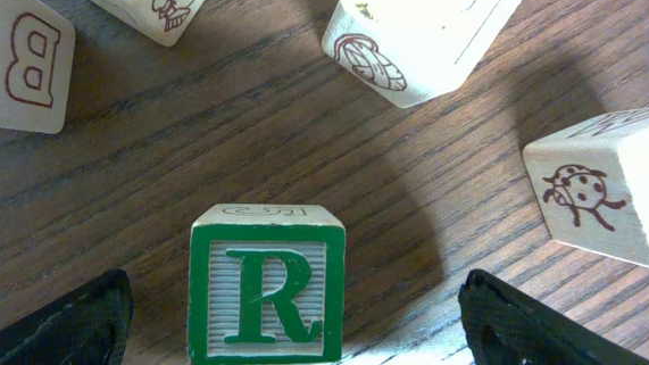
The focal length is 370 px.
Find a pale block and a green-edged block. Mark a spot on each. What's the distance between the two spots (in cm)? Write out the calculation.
Pale block: pixel (589, 164), depth ≈ 8.4 cm
Green-edged block: pixel (268, 249), depth ≈ 7.0 cm
Difference across the image ≈ 7.4 cm
Depth difference = 8.4 − 7.0 = 1.4 cm
Total distance = √(difference across the image² + depth difference²) = √(7.4² + 1.4²) = 7.5 cm
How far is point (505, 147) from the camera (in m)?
0.105
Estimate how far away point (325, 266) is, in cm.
7.1
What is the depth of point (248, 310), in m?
0.070
